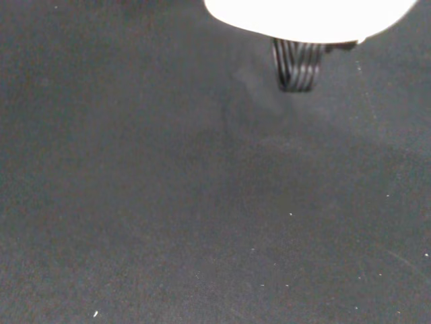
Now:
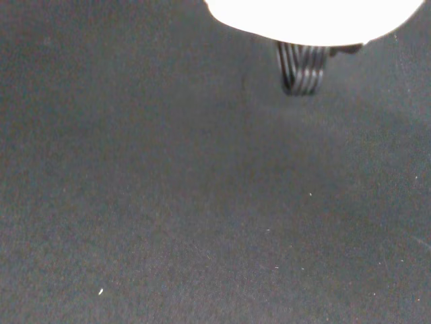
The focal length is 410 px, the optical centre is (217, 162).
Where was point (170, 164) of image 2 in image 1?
[159, 190]
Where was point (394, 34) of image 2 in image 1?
[358, 67]
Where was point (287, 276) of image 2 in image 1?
[273, 293]
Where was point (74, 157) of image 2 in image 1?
[69, 186]
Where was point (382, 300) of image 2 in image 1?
[364, 314]
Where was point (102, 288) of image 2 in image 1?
[96, 310]
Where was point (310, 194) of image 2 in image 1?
[290, 214]
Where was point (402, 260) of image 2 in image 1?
[380, 274]
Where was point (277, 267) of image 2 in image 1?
[262, 285]
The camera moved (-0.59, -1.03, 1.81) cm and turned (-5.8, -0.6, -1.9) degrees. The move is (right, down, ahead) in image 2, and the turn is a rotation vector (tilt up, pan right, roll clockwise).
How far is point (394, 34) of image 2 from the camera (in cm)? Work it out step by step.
Match in image 1: (358, 67)
Lens distortion: small
Without the rotation = (358, 67) rotated by (5.8, 0.6, 1.9) degrees = (371, 27)
Shift in x = 371 - 394 = -23 px
Pixels from centre = 371 - 217 = 154 px
Depth = (focal length · move right - pixels from centre · move ahead) / shift = (410 · (-0.59) - 154 · 1.81) / (-23) = (-241.9 - 278.74) / (-23) = -520.64 / (-23) = 22.6 cm
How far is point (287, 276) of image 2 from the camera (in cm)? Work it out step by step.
Match in image 1: (273, 293)
Lens distortion: small
Without the rotation = (273, 293) rotated by (5.8, 0.6, 1.9) degrees = (272, 250)
Shift in y = 250 - 276 = -26 px
Pixels from centre = 250 - 162 = 88 px
Depth = (focal length · move down - pixels from centre · move ahead) / shift = (410 · (-1.03) - 88 · 1.81) / (-26) = (-422.3 - 159.28) / (-26) = -581.58 / (-26) = 22.4 cm
